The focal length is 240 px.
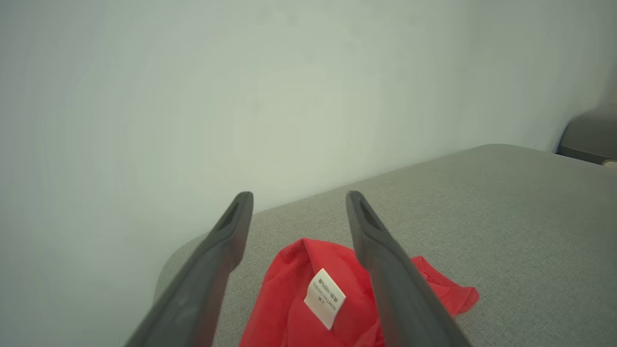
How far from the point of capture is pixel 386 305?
0.219 feet

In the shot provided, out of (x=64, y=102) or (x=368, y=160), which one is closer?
(x=64, y=102)

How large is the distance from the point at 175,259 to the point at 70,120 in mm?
238

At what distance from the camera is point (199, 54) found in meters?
0.332

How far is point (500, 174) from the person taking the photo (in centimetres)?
48.0

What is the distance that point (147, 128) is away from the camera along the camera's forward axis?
0.346 meters

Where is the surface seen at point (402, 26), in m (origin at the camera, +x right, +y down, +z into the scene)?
(0.178, -0.323, 0.443)

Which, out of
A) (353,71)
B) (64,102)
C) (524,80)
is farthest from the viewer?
(524,80)

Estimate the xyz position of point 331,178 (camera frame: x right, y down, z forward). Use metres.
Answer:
(0.048, -0.032, 0.532)

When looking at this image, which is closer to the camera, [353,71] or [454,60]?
[353,71]

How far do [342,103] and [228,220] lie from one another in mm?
428

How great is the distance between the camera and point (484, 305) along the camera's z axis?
9.15 inches

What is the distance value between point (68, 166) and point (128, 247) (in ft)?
0.548

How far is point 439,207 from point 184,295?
40.6cm

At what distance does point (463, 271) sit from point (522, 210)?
19.8 cm

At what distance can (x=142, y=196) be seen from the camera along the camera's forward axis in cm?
38.5

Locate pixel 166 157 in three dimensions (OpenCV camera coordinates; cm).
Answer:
(-23.3, -5.7, 37.6)

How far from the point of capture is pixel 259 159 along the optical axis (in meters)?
0.446

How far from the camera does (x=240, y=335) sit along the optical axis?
8.63 inches

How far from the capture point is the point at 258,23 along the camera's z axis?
0.346 meters

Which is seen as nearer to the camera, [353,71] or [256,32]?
[256,32]

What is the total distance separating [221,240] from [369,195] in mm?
371

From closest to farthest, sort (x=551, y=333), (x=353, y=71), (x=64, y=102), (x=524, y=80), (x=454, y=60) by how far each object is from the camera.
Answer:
1. (x=551, y=333)
2. (x=64, y=102)
3. (x=353, y=71)
4. (x=454, y=60)
5. (x=524, y=80)
